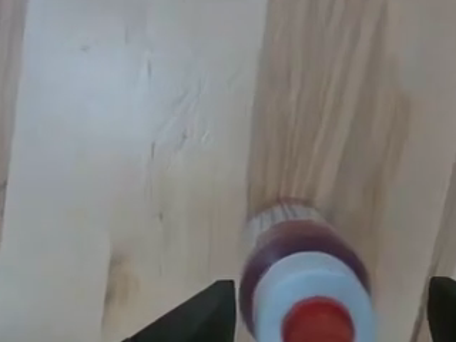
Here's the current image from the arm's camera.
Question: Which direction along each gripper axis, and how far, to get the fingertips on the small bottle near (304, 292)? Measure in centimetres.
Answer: 0.8 cm left; 0.5 cm up; 0.6 cm back

